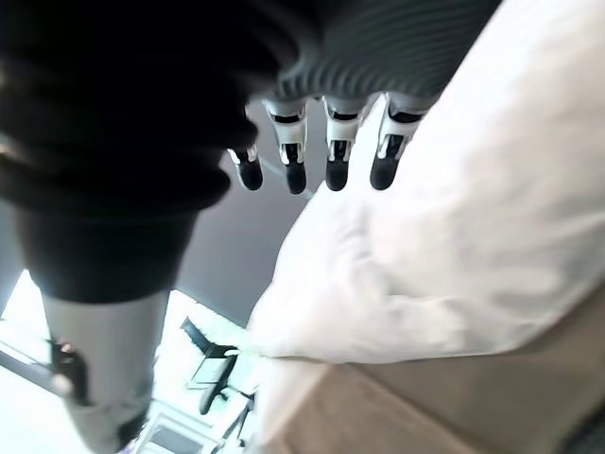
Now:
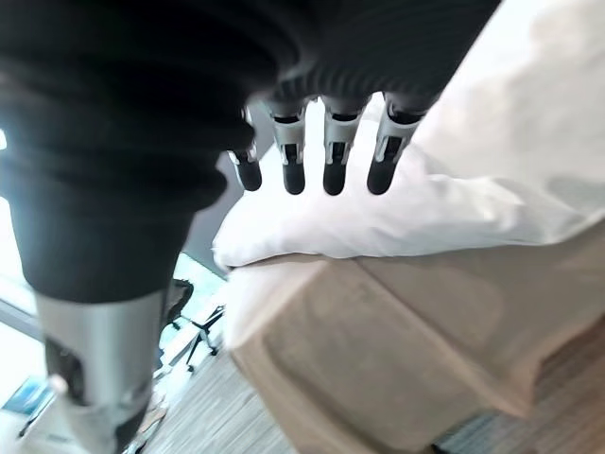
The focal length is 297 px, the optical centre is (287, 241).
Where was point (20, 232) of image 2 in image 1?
on the gripper
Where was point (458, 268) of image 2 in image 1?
[450, 363]
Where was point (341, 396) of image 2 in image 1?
out of view
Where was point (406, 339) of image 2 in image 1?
[416, 435]
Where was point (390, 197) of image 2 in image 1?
[370, 307]
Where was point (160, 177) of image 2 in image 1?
on the gripper
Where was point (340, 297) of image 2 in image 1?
[346, 397]
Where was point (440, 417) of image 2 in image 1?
out of view
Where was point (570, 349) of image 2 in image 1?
out of view
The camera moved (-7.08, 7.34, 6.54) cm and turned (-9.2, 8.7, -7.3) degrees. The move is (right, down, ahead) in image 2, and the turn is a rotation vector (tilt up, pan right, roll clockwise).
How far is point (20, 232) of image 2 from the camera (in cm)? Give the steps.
In image 1: it moves with the camera, so can't triangulate
Depth ~ 6.3 cm
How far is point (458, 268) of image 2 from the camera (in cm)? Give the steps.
In image 1: (450, 363)
Lens distortion: small
With the camera's turn undone = (450, 363) rotated by (9.2, -8.7, 7.3) degrees = (377, 319)
Parallax in x = 377 - 458 = -81 px
Pixels from centre = 377 - 287 = 90 px
Depth = (focal length * move right - pixels from centre * move ahead) / parallax = (297 * (-7.08) - 90 * 6.54) / (-81) = (-2102.76 - 588.6) / (-81) = -2691.36 / (-81) = 33.2 cm
